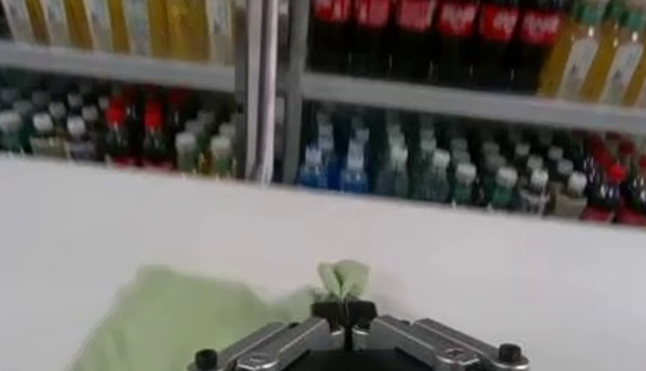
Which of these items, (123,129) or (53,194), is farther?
(123,129)

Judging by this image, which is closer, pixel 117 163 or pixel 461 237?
pixel 461 237

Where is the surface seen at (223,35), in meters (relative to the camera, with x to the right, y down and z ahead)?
(-0.172, -0.260, 0.820)

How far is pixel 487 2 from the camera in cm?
77.7

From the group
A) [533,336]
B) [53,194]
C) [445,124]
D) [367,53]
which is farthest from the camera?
[445,124]

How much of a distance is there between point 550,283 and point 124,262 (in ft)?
0.80

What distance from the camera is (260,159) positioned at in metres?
0.79

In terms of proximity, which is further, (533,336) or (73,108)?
(73,108)

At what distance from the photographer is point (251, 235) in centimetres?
28.0

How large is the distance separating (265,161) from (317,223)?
1.653 ft

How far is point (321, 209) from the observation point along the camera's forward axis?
0.31m

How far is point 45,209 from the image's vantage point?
11.23 inches

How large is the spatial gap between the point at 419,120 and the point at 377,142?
128 mm

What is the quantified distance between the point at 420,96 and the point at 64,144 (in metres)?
0.69

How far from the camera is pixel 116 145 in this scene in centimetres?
92.1

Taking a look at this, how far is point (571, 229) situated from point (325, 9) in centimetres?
59.3

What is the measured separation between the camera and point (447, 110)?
2.693 feet

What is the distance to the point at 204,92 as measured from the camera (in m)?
1.07

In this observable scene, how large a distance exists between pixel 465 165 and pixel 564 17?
303 millimetres

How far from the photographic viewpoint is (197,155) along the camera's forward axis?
3.083ft

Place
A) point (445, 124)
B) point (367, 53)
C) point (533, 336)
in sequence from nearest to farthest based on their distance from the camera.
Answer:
point (533, 336), point (367, 53), point (445, 124)

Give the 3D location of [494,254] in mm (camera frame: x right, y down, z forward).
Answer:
(108, 44, 287)

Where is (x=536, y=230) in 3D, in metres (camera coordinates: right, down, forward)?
(0.149, 0.032, 0.317)
